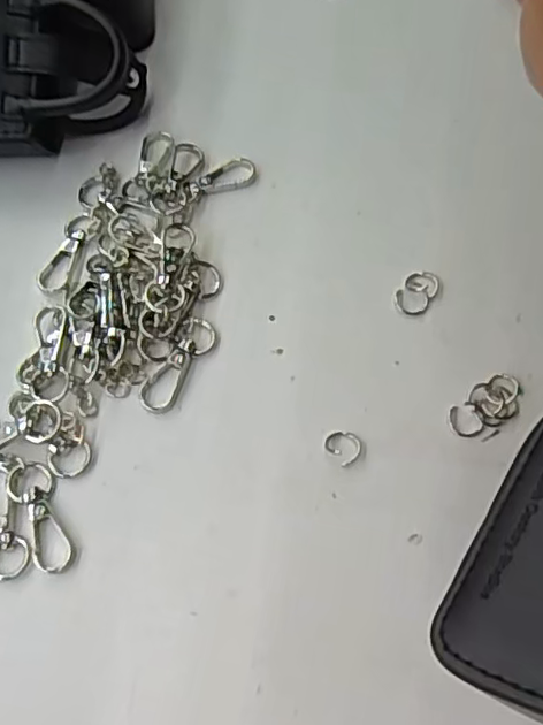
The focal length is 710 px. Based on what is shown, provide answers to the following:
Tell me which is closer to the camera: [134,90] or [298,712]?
[298,712]

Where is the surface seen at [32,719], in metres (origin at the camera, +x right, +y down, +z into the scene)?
(-0.074, 0.111, 0.212)

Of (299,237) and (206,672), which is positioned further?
(299,237)

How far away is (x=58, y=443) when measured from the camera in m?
0.25

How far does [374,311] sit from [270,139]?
0.305 ft

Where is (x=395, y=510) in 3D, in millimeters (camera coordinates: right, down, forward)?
(42, 50, 237)

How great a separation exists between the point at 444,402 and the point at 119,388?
118 mm

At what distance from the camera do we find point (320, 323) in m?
0.27

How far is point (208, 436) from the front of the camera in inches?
9.84

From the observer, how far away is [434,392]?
0.836 feet

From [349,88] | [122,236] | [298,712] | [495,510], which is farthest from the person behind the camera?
[349,88]

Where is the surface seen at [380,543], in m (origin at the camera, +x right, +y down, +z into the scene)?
(0.036, 0.060, 0.232)

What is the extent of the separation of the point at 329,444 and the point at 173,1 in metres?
0.24

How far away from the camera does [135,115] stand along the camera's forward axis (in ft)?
1.02

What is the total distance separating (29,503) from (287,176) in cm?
16.5

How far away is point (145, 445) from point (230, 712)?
92 millimetres

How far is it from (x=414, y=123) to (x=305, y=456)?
15.8 cm

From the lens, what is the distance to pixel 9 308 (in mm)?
275

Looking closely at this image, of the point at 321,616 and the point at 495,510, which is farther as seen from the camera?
the point at 321,616

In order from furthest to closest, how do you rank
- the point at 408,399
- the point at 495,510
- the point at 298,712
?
the point at 408,399 > the point at 298,712 > the point at 495,510

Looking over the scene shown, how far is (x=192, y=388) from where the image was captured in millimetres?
258

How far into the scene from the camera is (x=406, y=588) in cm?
22.4

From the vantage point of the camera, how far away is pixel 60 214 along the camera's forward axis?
11.60 inches
